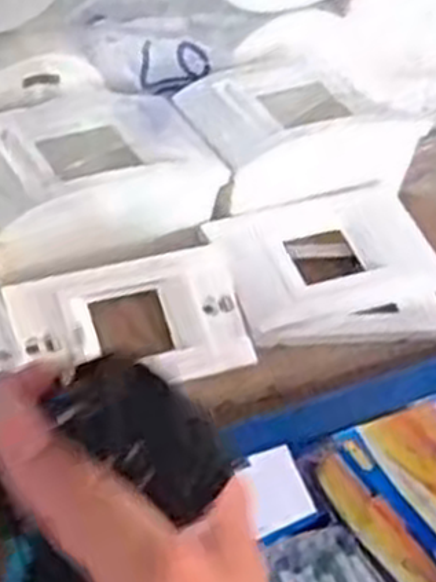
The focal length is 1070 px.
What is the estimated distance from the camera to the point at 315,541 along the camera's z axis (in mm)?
1013

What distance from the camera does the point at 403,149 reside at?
0.61m

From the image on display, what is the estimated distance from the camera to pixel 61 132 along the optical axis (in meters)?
0.55

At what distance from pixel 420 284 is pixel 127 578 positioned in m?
0.31

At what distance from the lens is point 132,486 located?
326mm

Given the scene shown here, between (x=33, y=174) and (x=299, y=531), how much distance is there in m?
0.60

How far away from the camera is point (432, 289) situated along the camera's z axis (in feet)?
1.90

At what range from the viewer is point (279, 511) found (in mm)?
1021

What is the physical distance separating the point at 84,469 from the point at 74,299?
18.8cm

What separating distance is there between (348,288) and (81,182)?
151mm

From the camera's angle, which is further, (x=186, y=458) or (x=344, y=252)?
(x=344, y=252)

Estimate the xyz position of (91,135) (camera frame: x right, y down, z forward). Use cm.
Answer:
(-6.5, -8.0, 54.7)

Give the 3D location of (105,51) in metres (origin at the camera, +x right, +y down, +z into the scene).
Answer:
(-0.060, -0.128, 0.566)

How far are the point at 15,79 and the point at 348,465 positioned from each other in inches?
23.13

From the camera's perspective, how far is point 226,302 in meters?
0.54

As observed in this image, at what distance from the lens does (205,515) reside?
339mm

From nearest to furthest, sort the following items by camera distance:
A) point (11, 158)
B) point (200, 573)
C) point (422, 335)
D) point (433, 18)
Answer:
point (200, 573) → point (11, 158) → point (422, 335) → point (433, 18)

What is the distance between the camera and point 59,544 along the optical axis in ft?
1.05

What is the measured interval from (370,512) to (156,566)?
70.0 centimetres

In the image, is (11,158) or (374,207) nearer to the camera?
(11,158)

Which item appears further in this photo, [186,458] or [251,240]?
[251,240]

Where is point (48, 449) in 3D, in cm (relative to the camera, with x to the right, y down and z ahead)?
(-5.2, 4.9, 33.0)

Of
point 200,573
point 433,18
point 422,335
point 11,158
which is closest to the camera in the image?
point 200,573
